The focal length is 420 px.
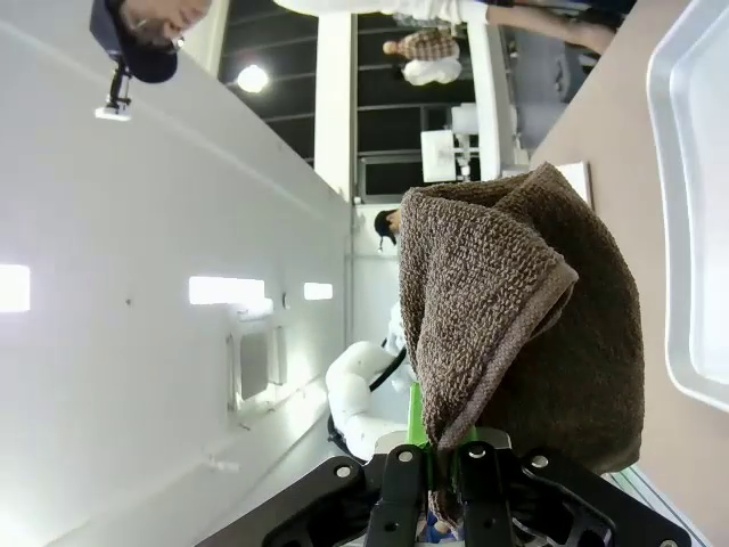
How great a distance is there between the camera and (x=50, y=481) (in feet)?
4.160

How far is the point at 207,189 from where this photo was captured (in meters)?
2.669

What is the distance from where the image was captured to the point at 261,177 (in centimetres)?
350.3

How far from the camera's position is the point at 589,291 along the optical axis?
0.416 ft

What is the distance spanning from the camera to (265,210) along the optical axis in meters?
3.586

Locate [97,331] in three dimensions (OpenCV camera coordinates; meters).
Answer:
(-1.231, 0.212, 1.694)

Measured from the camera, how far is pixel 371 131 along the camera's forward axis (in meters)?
6.508

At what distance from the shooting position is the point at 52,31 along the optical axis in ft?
4.053

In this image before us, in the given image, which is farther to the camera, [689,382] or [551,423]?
[689,382]

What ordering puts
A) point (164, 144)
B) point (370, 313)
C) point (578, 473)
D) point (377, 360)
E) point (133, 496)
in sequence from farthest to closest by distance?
point (370, 313), point (164, 144), point (133, 496), point (377, 360), point (578, 473)

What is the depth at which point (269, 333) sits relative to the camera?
3491 mm

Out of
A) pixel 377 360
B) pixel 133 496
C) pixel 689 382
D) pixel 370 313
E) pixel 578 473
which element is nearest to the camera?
pixel 578 473

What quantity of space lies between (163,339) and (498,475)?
2409 millimetres

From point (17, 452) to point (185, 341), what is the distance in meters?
1.331

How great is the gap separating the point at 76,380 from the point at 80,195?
0.837 metres

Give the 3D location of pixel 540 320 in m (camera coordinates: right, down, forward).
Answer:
(0.048, 0.009, 0.102)

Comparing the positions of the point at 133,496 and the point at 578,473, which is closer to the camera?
the point at 578,473

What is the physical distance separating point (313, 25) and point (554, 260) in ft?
25.418

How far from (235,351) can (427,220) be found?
9.895ft

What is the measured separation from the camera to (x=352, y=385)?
104.0 centimetres

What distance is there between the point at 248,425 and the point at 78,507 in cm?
177.8

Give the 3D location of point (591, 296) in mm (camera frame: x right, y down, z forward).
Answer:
(80, 4, 127)

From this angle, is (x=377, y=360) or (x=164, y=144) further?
(x=164, y=144)
